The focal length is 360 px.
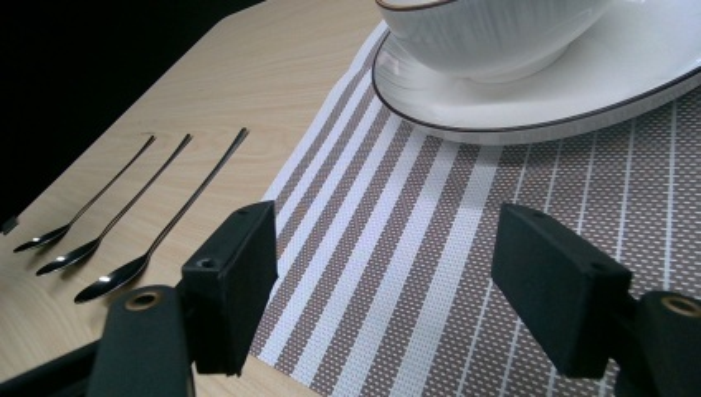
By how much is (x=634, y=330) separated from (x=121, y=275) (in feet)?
0.962

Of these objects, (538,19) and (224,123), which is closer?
(538,19)

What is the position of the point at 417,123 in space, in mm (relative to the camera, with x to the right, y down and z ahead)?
(32, -35, 169)

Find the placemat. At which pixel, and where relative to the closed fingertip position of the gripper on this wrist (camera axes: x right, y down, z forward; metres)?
[397,205], offset (0.016, -0.003, 0.075)

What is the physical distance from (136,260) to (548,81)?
0.296 m

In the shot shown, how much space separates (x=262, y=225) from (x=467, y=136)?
4.02 inches

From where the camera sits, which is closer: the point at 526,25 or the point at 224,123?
the point at 526,25

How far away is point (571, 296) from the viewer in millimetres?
68

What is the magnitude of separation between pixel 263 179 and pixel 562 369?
22.6 cm

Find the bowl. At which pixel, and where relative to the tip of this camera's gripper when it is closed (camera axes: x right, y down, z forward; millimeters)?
(496, 32), offset (50, -73, 32)

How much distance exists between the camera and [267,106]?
34.5cm

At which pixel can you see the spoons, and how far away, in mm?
(156, 240), 284 mm

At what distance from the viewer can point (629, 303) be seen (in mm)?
65

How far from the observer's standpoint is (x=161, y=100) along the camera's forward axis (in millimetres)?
555

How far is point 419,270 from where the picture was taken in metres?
0.158

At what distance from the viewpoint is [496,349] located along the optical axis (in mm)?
124

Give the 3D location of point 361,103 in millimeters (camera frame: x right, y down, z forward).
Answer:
(8, -70, 266)

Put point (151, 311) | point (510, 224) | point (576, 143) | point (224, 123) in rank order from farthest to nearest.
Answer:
point (224, 123) → point (576, 143) → point (510, 224) → point (151, 311)

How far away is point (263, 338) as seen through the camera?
0.174 metres

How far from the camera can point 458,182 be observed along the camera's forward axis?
7.00 inches
